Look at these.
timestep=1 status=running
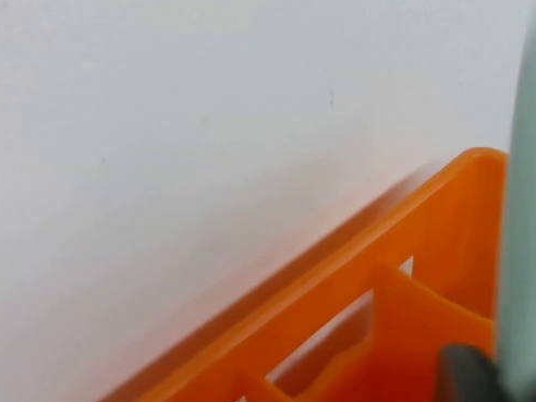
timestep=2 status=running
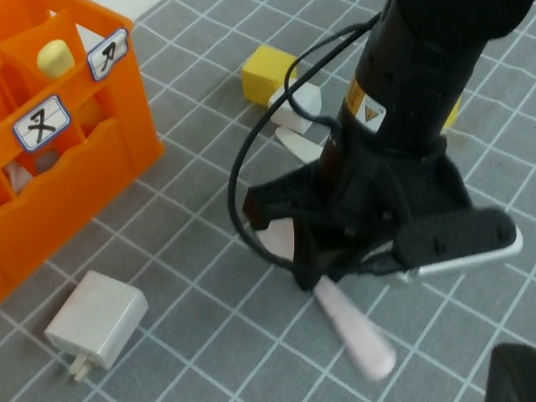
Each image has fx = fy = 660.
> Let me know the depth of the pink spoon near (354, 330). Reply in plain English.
The pink spoon near (354, 330) lies at roughly 0.454m from the camera.
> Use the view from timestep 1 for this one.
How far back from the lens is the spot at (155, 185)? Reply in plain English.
The z-distance from the camera to the spot at (155, 185) is 0.187m.
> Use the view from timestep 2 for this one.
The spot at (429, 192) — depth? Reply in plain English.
Looking through the camera, the spot at (429, 192) is about 0.370m away.
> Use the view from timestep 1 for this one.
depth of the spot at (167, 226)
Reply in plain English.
The z-distance from the camera to the spot at (167, 226) is 0.196m.
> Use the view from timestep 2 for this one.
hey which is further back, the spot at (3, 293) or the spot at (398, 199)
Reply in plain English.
Between the spot at (3, 293) and the spot at (398, 199), the greater distance from the camera belongs to the spot at (3, 293).
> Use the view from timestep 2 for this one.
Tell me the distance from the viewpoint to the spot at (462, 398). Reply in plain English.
From the lens, the spot at (462, 398) is about 0.420m away.
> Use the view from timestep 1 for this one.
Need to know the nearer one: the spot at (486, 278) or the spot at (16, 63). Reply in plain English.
Between the spot at (486, 278) and the spot at (16, 63), the lens is nearest to the spot at (16, 63).
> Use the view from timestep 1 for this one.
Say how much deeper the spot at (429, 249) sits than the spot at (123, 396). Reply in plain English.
The extra depth of the spot at (429, 249) over the spot at (123, 396) is 0.053m.
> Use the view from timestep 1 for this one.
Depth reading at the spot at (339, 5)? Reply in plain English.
From the lens, the spot at (339, 5) is about 0.211m away.
